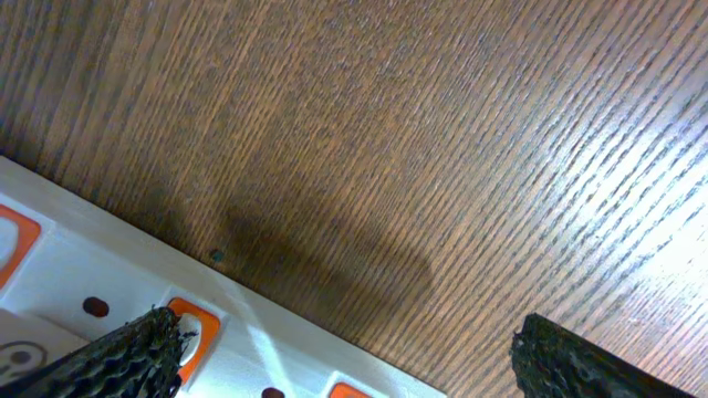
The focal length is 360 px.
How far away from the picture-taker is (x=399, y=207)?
0.378 ft

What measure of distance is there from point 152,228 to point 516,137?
0.120 metres

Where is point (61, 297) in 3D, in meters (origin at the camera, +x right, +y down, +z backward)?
(-0.078, 0.027, -0.096)

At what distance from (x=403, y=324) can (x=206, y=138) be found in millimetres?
90

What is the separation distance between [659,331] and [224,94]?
16.8 centimetres

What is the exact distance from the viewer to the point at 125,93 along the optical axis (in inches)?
4.26

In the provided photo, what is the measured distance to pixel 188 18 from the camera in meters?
0.103

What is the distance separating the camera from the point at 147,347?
8.1 centimetres

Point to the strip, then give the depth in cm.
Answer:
(66, 271), 9.6 cm

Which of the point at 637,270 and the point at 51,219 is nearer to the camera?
the point at 51,219

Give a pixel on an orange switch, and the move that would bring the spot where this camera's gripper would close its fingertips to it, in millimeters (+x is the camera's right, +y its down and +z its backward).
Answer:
[198, 325], offset (-43, 1, -6)

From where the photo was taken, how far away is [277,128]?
0.110 metres

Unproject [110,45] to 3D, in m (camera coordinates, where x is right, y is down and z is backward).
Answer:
(-0.072, -0.045, -0.106)

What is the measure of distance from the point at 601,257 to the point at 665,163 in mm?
35

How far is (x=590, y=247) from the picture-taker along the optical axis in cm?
11.9

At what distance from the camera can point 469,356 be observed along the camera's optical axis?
12.9 centimetres

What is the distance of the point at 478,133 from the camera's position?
11.0cm
